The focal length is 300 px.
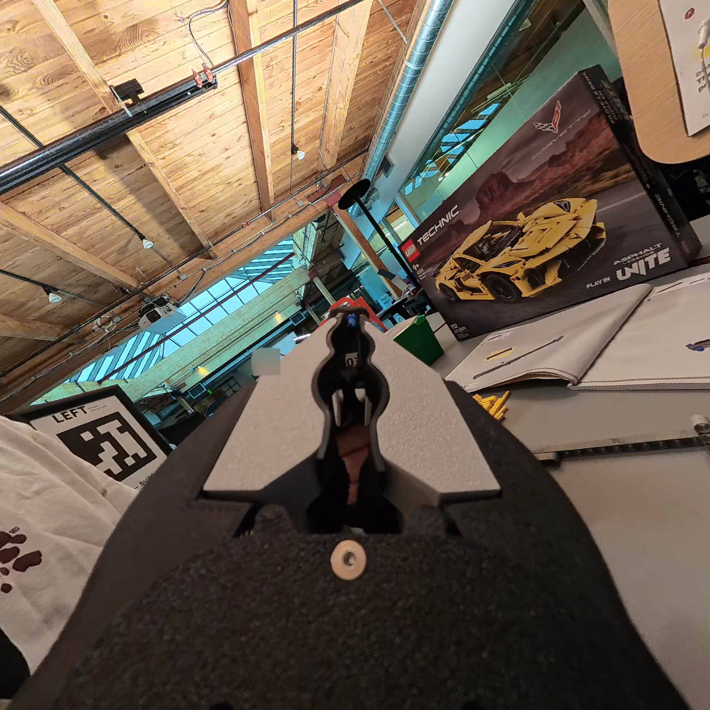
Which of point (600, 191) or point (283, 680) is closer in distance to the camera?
point (283, 680)

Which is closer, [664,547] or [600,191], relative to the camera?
[664,547]

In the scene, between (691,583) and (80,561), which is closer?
(691,583)

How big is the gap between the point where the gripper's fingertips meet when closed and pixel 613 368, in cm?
28.3

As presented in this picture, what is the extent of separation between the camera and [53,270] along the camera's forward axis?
3.51 meters

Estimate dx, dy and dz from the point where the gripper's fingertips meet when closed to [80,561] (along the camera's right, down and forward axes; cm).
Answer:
(-24.0, 19.6, 11.0)

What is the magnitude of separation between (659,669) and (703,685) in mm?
140

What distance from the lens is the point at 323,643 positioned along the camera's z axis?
41 millimetres

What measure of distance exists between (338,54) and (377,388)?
186.98 inches

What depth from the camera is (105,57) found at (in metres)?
2.16

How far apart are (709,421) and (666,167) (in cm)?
215.9

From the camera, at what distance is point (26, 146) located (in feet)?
7.50

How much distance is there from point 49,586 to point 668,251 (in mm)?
706

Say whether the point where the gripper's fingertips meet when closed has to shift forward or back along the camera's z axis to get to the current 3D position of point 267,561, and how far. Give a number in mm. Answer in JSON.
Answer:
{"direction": "back", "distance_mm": 103}

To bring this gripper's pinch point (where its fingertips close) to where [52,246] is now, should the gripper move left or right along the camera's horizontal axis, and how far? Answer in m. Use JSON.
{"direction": "left", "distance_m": 3.010}

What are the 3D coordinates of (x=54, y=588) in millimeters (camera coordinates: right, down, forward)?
(-241, 187, 239)

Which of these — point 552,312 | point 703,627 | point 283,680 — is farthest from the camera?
point 552,312

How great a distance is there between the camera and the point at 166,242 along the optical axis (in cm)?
433.4

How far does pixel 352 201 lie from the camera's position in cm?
326.0

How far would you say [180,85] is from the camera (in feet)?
7.24

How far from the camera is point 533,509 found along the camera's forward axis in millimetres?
61

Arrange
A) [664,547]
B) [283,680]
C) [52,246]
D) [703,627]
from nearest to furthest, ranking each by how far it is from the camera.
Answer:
[283,680] < [703,627] < [664,547] < [52,246]

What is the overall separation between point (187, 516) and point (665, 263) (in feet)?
1.77

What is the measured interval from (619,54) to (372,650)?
0.55m

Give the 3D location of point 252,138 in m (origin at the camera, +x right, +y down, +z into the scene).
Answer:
(-1.260, -2.669, 3.672)

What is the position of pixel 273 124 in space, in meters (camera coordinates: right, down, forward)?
(-1.014, -2.867, 3.704)

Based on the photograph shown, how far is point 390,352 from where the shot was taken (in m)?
0.11
